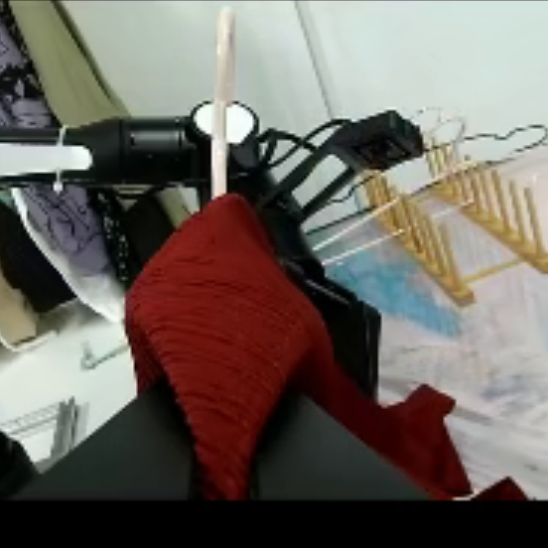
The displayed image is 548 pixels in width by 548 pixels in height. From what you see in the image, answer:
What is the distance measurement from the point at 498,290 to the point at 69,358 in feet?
2.04

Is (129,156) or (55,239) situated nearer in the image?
(129,156)

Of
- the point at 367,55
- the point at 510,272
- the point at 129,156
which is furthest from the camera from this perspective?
the point at 367,55

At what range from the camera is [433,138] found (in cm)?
128.1

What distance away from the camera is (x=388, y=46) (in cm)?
121.8

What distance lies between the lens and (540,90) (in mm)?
1251

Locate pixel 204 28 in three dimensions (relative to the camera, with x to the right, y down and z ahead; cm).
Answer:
(-12.1, -42.4, 117.8)

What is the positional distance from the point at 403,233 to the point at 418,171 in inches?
9.29

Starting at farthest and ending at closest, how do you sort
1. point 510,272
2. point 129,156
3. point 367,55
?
point 367,55 → point 510,272 → point 129,156

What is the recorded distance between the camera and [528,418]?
64.1 cm

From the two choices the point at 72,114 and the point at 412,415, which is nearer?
the point at 412,415

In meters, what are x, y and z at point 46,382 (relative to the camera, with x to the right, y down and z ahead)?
(-0.335, 0.160, 0.981)

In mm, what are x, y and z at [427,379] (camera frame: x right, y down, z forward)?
(161, 112, 735)

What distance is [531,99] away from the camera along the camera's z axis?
4.125 feet

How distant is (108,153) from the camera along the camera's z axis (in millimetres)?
571

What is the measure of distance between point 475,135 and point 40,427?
0.91m

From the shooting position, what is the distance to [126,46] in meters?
1.17

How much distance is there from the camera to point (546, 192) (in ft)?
3.47

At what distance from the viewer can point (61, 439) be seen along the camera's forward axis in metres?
0.83

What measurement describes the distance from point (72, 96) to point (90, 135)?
1.710ft

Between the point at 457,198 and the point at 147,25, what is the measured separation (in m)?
0.60

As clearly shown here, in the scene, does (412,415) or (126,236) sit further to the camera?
(126,236)

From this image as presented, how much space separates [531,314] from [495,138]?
23.07 inches
